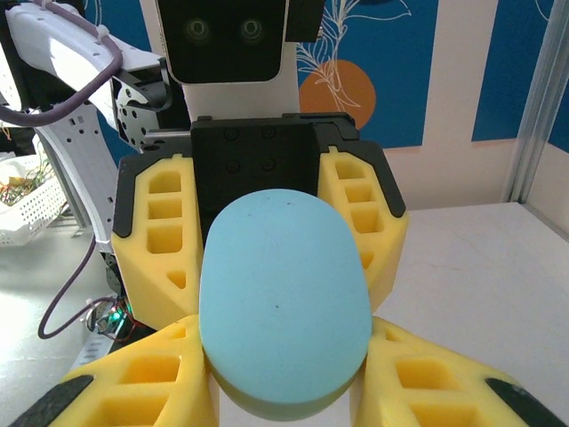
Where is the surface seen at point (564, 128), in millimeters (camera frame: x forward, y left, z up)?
(675, -549, 166)

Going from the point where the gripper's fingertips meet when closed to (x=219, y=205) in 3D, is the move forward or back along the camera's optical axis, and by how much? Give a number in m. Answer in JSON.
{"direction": "forward", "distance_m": 0.070}

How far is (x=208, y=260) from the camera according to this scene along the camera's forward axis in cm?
8.5

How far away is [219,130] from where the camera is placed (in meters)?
0.145

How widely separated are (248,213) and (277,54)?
0.232ft

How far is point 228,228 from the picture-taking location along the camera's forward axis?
0.092 m

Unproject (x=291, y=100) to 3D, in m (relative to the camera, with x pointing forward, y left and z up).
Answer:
(0.158, -0.004, 0.051)

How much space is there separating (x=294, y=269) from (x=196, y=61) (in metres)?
0.088

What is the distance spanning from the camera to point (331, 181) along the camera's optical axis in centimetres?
12.6

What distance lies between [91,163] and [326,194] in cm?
40.6

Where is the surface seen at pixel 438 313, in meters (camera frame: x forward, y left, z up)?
(0.521, -0.234, -0.150)

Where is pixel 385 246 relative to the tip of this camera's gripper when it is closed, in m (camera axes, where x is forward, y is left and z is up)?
(0.013, -0.030, 0.023)

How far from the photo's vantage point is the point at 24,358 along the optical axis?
1.680ft

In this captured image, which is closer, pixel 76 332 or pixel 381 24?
pixel 76 332

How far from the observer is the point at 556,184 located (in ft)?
2.304

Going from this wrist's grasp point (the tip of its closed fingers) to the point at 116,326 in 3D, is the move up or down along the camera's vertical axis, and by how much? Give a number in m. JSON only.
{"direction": "down", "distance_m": 0.143}

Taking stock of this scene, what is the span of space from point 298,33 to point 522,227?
73.1 centimetres

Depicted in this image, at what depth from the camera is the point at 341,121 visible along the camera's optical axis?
0.520 ft

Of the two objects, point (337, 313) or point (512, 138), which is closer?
point (337, 313)

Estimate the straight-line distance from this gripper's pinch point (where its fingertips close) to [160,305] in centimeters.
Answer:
3.7

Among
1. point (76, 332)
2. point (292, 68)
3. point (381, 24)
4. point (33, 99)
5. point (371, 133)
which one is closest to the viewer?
point (292, 68)

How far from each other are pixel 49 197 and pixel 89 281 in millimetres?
302

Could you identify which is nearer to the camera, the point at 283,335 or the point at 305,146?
the point at 283,335

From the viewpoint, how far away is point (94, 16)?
62.6 cm

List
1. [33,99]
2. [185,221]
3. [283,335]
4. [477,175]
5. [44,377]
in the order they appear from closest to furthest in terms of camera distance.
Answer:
[283,335], [185,221], [33,99], [44,377], [477,175]

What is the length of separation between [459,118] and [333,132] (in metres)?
0.696

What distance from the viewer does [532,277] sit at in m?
0.568
